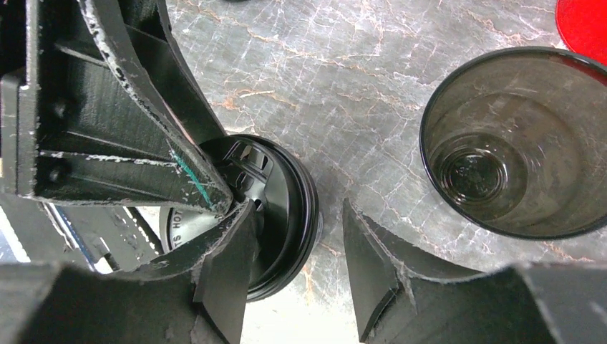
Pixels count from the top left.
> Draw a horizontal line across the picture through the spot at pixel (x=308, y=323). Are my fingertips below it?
No
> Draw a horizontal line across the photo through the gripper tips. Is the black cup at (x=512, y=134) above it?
Yes
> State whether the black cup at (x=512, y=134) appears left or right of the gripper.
Right
